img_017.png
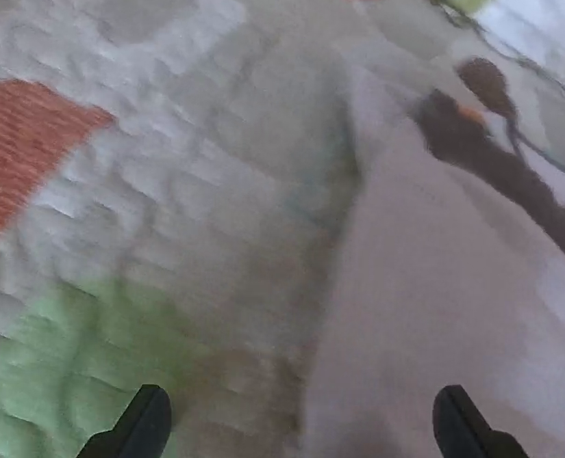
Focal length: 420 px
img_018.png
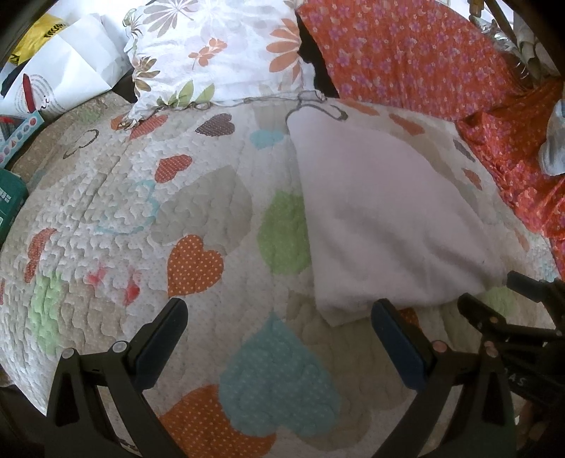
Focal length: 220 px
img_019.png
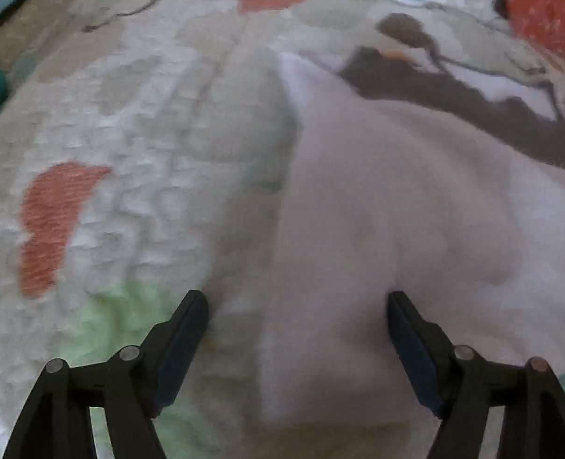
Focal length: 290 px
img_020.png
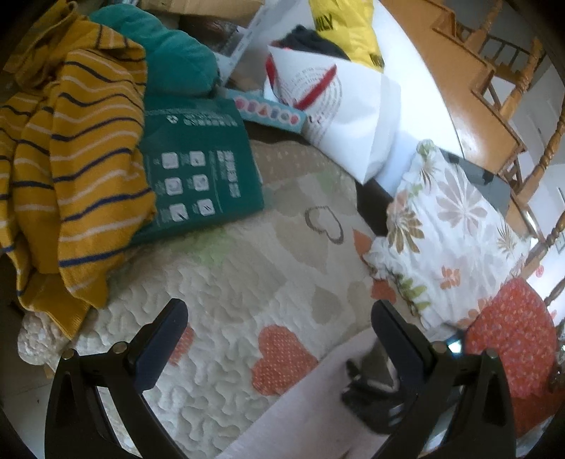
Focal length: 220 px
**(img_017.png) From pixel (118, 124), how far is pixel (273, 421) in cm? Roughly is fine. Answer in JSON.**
{"result_cm": 13}

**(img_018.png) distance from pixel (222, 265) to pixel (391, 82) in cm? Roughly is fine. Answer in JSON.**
{"result_cm": 60}

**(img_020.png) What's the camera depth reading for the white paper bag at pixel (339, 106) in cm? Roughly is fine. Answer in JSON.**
{"result_cm": 45}

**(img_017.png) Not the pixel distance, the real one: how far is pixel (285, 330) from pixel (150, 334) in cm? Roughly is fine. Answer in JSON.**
{"result_cm": 5}

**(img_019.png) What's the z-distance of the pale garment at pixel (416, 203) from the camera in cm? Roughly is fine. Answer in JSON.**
{"result_cm": 13}

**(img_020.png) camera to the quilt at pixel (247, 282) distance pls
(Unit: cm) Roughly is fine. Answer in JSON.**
{"result_cm": 28}

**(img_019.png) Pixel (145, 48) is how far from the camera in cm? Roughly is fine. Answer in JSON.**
{"result_cm": 20}

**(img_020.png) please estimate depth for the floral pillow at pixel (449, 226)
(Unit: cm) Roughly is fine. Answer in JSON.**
{"result_cm": 43}

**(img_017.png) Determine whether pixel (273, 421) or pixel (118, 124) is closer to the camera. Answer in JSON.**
{"result": "pixel (273, 421)"}

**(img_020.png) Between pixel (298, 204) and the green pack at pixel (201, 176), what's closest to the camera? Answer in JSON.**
{"result": "green pack at pixel (201, 176)"}

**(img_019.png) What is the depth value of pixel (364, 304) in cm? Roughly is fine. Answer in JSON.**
{"result_cm": 11}

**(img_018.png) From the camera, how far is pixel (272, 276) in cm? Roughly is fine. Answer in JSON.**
{"result_cm": 18}

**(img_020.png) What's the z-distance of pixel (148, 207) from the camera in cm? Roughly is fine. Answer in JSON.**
{"result_cm": 17}

